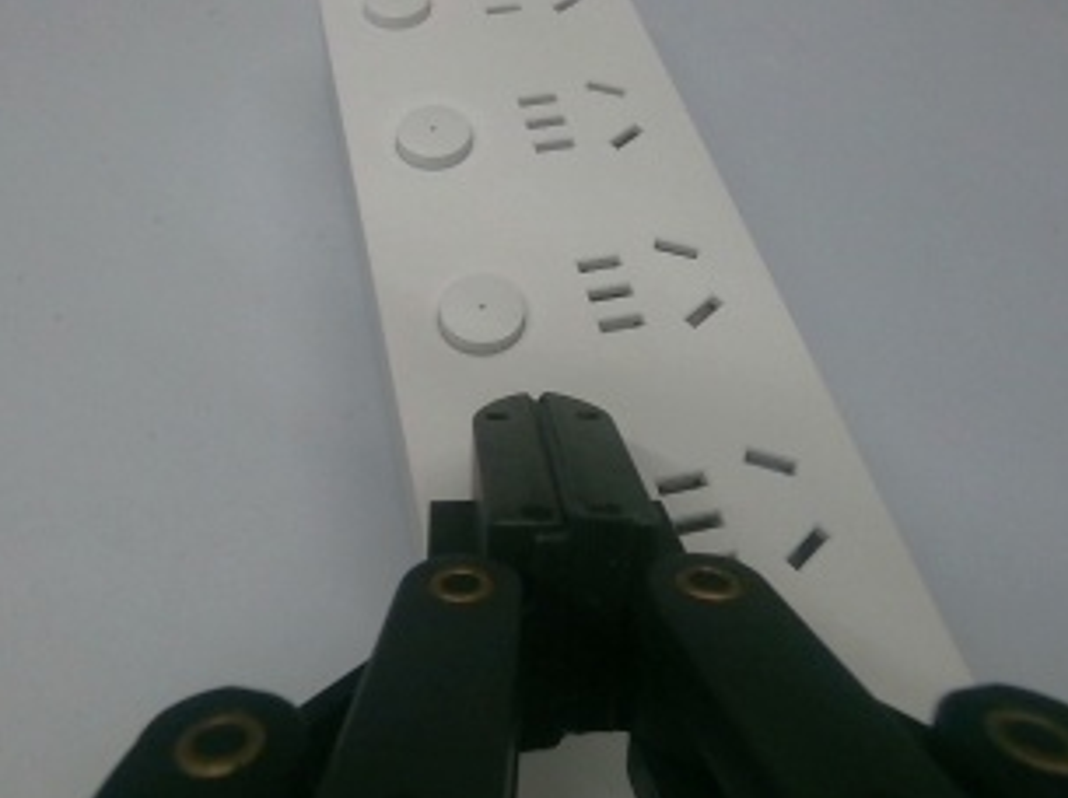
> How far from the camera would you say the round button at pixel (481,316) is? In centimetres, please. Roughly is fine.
about 12cm
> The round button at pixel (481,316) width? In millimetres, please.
about 14mm
